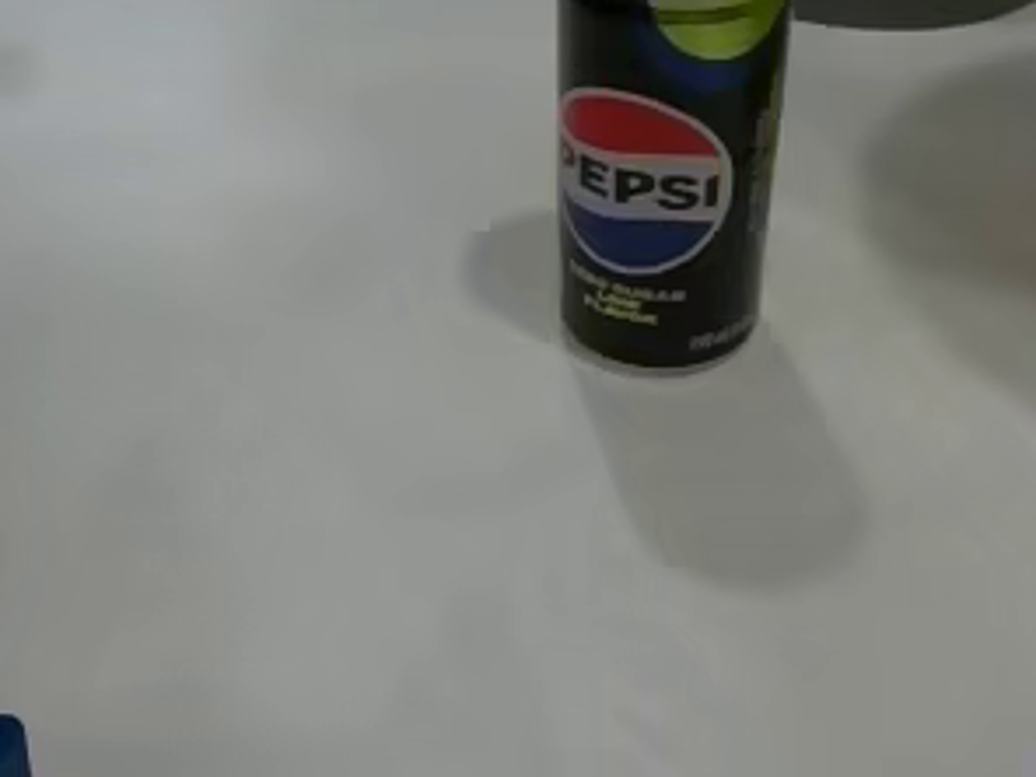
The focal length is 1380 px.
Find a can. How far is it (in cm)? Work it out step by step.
Position in the image: (670, 50)
Endpoints: (561, 133), (775, 133)
Apparent size = 775 − 561 = 214 px
Physical size ≈ 4.7 cm
Distance = focal length × physical size ÷ apparent size = 1380 × 4.7 ÷ 214 = 30.3 cm
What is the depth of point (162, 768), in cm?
25.2
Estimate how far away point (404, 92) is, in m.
0.452
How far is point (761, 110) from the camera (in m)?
0.301
